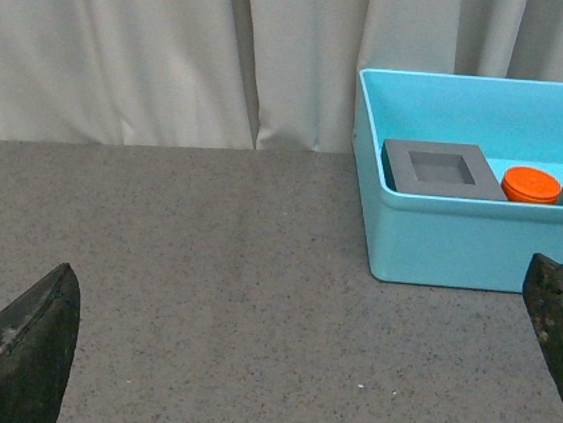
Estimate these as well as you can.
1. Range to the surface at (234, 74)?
Depth: 587 millimetres.
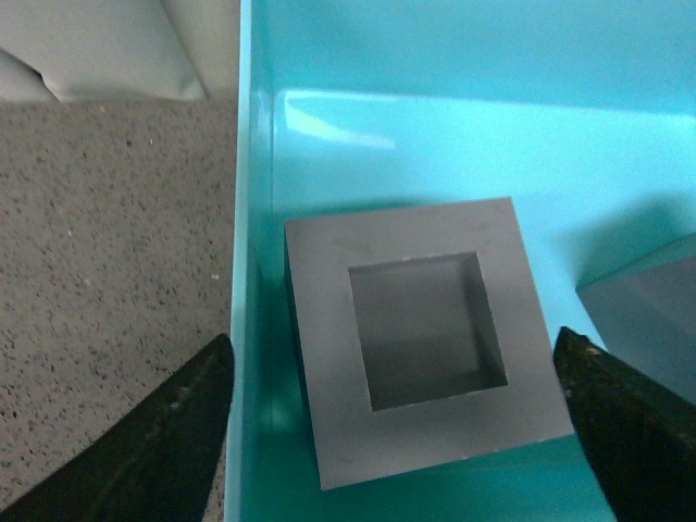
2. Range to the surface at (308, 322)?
Depth: 144 millimetres.
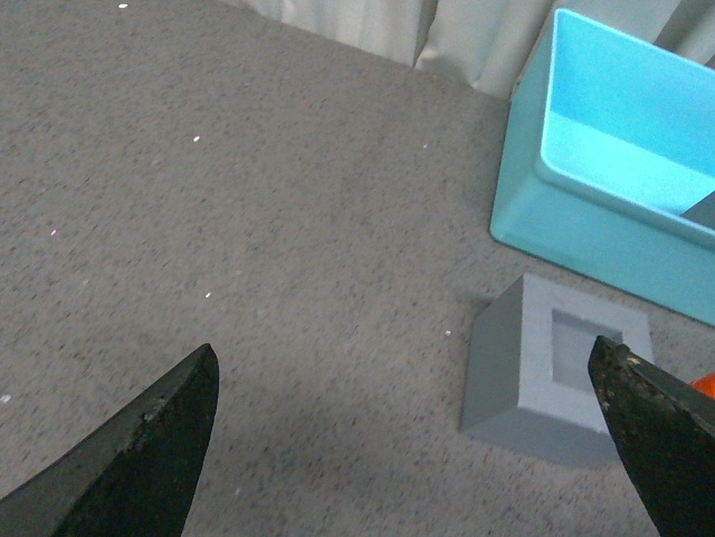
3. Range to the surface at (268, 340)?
Depth: 315 millimetres.
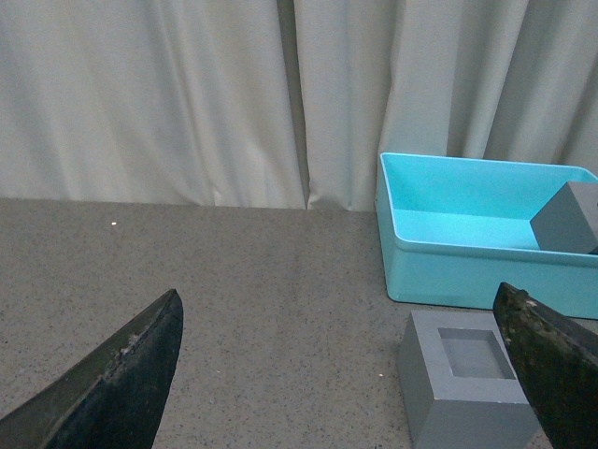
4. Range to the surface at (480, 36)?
Depth: 512 millimetres.
